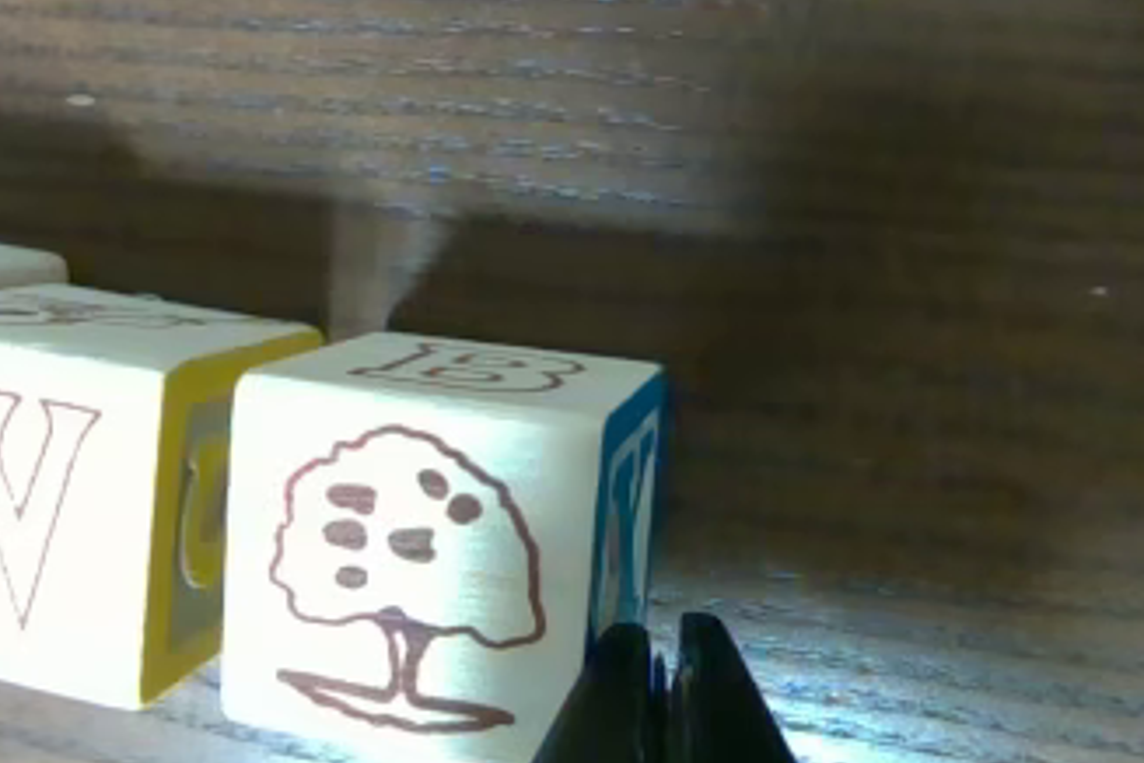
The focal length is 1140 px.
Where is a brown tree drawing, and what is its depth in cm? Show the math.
Position in the image: (400, 544)
Opposite edges: (407, 428), (407, 729)
Size in the image = 729 - 428 = 301 px
Real size: about 2.4 cm
Depth = focal length * real size / size in the image = 1140 * 2.4 / 301 = 9.1 cm
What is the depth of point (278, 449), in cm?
8.8
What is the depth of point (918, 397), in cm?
10.9
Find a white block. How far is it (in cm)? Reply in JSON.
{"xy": [449, 460], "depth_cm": 8.6}
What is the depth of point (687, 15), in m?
0.11
